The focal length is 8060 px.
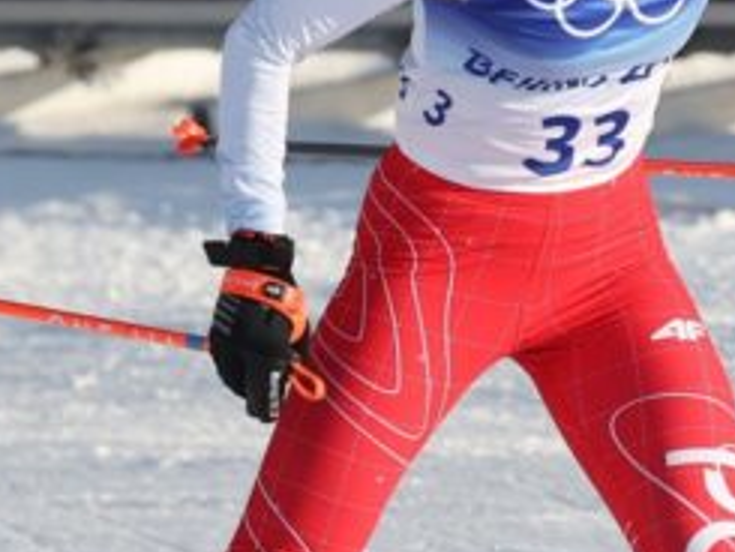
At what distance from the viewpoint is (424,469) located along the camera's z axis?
17.6 meters

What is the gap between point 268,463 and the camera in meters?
10.5

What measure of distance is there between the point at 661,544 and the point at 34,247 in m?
13.3

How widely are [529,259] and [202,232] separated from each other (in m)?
13.1

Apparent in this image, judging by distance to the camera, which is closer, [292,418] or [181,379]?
[292,418]

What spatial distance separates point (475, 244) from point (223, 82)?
1.39ft

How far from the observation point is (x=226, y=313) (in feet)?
33.1

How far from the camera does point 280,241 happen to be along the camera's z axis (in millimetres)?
10137

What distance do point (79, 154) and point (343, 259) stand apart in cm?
445

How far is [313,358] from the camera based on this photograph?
10517 millimetres

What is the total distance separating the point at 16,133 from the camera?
27678mm

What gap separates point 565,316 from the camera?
1061 cm

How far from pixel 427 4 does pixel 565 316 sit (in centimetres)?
51

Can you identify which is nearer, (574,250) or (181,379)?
(574,250)

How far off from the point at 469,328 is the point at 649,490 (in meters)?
0.35

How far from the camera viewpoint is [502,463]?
17.7 meters

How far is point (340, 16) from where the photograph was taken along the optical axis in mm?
10223

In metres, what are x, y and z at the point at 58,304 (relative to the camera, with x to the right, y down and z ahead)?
(-0.82, 0.08, 21.58)

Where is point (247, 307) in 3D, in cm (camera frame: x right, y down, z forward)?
(-15, 4, 1006)

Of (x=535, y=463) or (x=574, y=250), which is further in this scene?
(x=535, y=463)

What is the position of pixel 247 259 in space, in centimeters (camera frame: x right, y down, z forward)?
(-15, -2, 1011)
